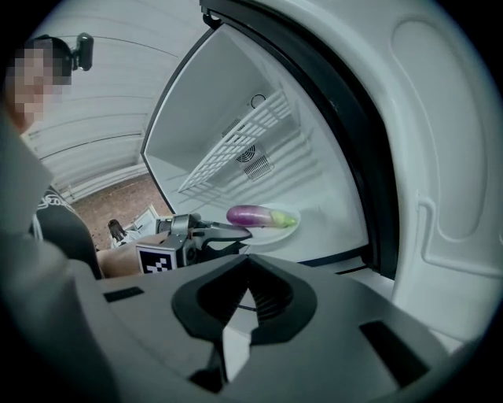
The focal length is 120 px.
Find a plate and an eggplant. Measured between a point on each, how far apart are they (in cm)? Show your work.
Plate: at (264, 235), depth ≈ 23.1 cm
Eggplant: at (244, 216), depth ≈ 25.0 cm
Difference across the image ≈ 5.6 cm
Depth difference = 25.0 − 23.1 = 1.9 cm
Distance = √(difference across the image² + depth difference²) = √(5.6² + 1.9²) = 5.9 cm
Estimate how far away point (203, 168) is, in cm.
29.0
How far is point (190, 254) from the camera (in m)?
0.158
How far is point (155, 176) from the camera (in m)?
0.294
